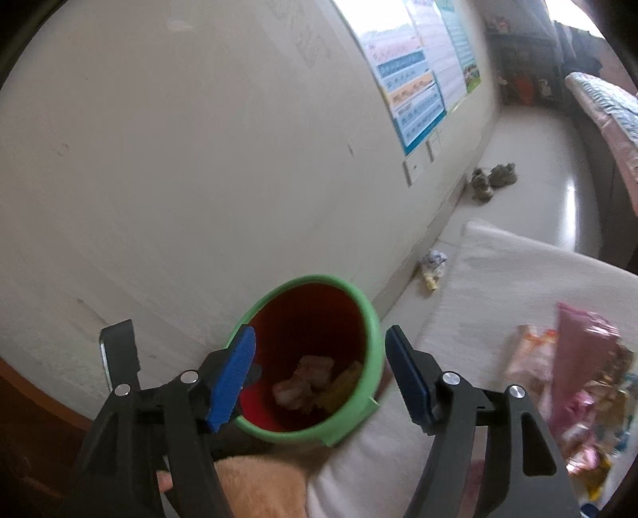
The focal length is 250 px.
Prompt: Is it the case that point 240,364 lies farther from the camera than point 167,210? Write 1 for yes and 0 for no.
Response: 0

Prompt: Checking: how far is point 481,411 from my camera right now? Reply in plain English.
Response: It's roughly 0.058m from the lens.

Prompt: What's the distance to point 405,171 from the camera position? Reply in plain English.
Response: It's roughly 0.658m from the lens.

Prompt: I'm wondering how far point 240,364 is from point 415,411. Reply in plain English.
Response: The distance is about 0.075m.

